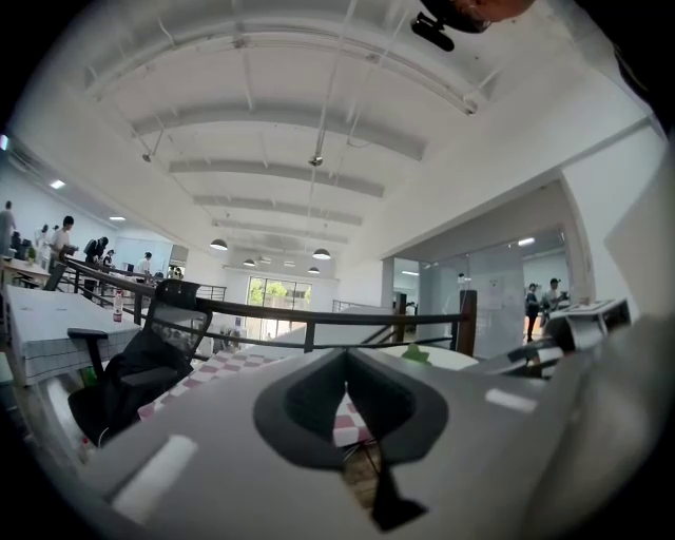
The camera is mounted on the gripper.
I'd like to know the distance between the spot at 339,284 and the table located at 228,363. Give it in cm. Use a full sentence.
The real-world distance between the spot at 339,284 and the table located at 228,363 is approximately 571.0 cm.
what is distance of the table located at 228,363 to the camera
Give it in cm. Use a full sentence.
The z-distance from the camera to the table located at 228,363 is 63.8 cm.
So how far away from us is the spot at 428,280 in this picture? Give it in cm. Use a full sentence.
The camera is separated from the spot at 428,280 by 445.9 cm.
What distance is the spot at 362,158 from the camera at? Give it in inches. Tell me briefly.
The spot at 362,158 is at a depth of 107.2 in.
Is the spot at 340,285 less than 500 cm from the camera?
No.
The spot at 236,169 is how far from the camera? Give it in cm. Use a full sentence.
Along the camera's viewing axis, the spot at 236,169 is 284.1 cm out.
